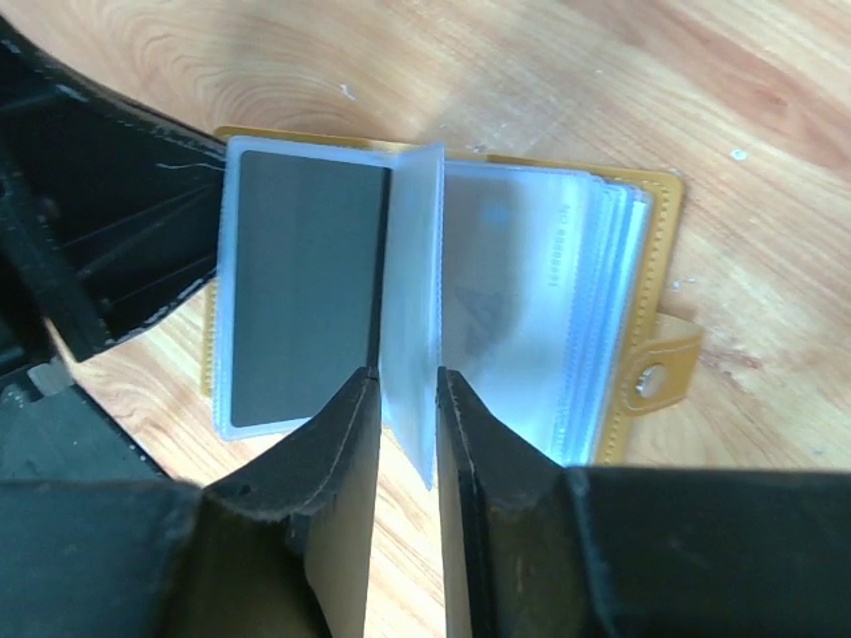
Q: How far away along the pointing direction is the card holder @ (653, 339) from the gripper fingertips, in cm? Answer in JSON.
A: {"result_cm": 2.5}
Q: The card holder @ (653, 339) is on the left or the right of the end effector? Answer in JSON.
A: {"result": "right"}
